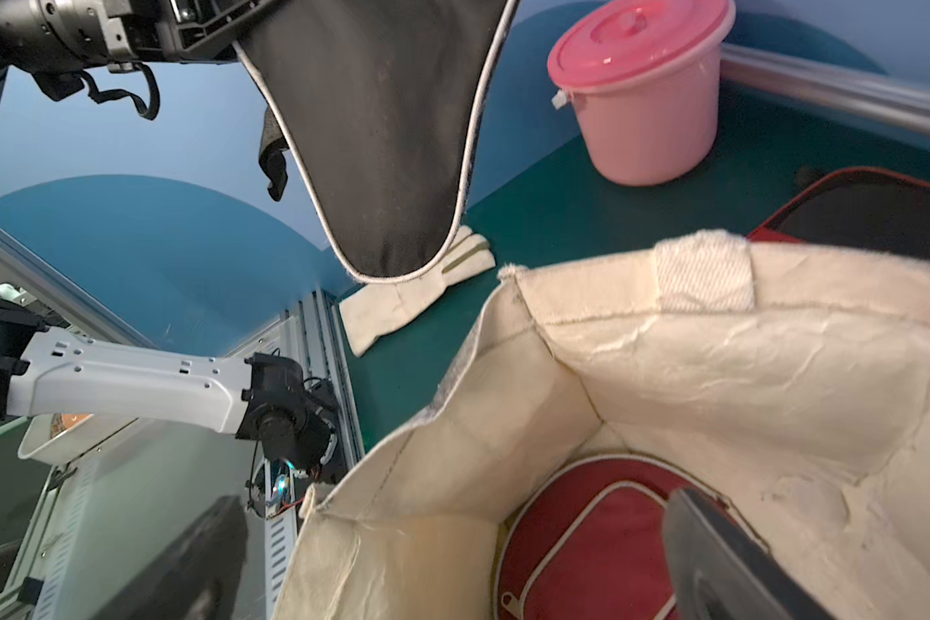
- sideways move needed to align with the spot at (393,101) (centimetres)?
- Left 2.6cm
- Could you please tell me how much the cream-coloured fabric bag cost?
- Sorry, the photo can't show that.
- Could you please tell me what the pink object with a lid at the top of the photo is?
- It is a pink plastic bucket with a lid.
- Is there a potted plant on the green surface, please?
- No, there isn't.
